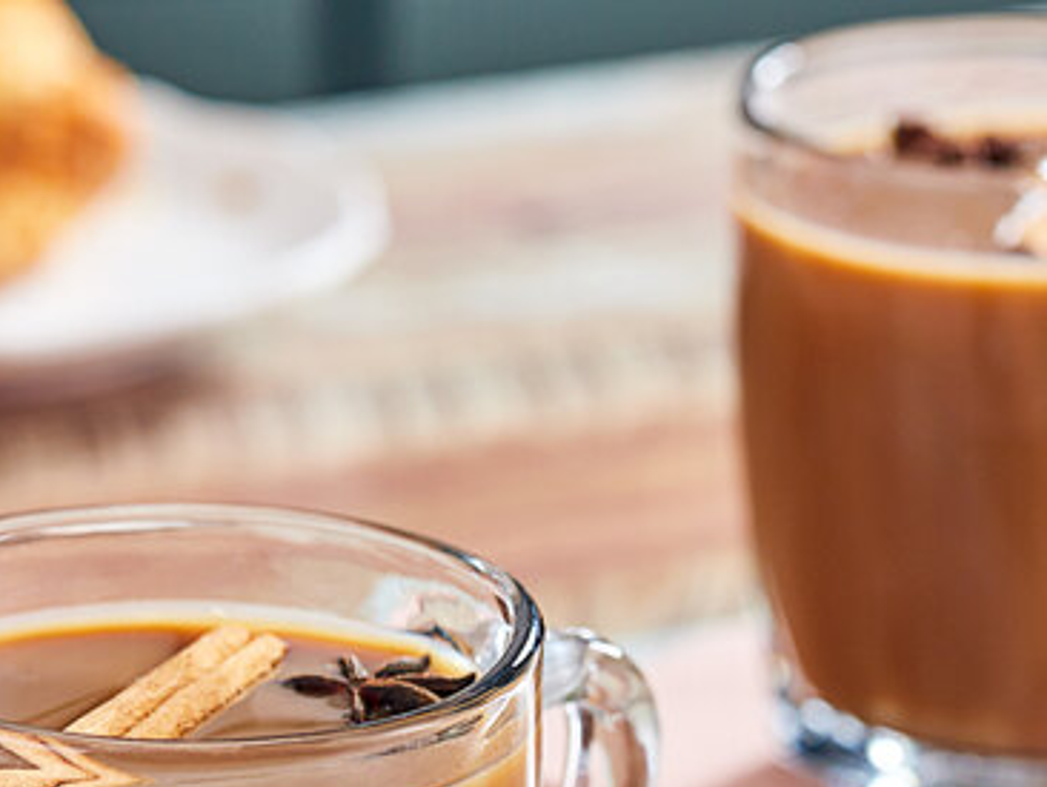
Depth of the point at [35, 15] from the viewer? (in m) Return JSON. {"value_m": 1.044}
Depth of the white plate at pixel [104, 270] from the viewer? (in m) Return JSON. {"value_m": 1.008}
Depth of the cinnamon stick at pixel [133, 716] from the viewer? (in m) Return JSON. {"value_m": 0.556}
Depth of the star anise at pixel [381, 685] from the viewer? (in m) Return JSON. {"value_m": 0.555}
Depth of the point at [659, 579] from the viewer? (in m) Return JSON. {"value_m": 0.860}
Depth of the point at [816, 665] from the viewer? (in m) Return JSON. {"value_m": 0.775}
